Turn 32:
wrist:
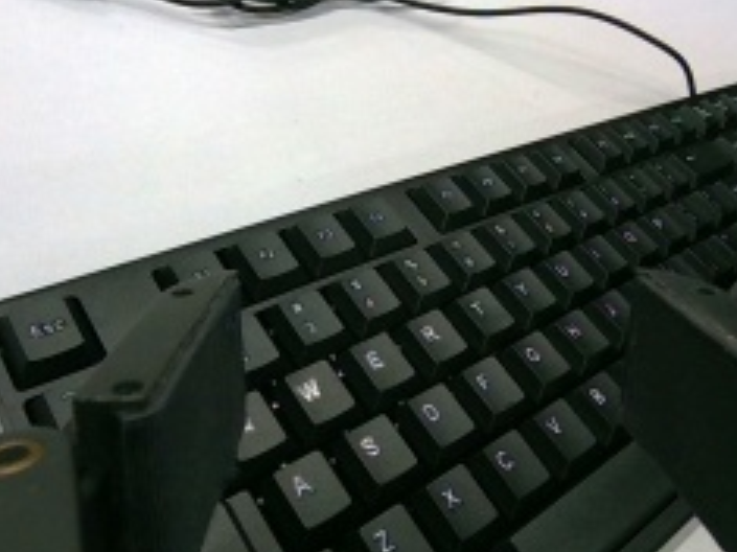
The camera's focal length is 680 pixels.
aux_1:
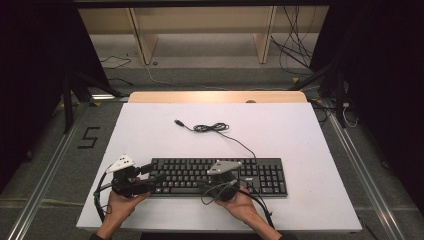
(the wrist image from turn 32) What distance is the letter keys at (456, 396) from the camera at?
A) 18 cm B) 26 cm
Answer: A)
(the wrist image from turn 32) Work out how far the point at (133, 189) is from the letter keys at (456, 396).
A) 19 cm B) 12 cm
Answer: B)
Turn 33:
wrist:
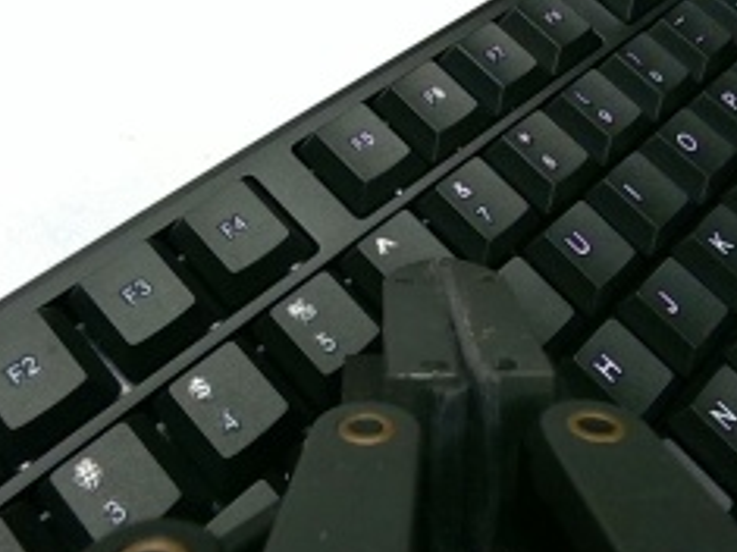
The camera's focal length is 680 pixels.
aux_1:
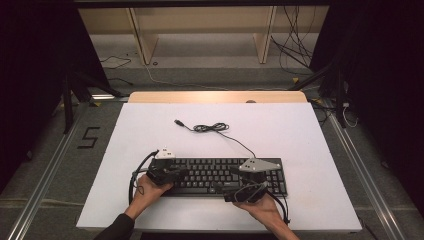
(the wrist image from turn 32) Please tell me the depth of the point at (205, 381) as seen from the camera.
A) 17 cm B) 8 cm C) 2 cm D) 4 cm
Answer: B)
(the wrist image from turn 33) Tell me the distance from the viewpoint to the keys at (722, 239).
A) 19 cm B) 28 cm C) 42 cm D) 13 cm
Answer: D)
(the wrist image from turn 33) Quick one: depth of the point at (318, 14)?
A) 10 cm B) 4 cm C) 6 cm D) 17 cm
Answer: D)
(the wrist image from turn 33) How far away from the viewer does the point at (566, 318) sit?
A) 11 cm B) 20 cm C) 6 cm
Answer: A)
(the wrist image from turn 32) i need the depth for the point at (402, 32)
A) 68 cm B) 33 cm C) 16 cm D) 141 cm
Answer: B)
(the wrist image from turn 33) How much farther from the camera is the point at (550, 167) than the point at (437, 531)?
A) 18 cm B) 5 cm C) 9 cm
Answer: B)
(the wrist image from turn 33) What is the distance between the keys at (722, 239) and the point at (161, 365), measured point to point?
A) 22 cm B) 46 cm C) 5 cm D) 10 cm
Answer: D)
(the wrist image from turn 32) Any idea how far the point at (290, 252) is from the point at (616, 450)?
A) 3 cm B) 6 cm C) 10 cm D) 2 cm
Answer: C)
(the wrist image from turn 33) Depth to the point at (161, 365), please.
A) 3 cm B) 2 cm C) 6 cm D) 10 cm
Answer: D)
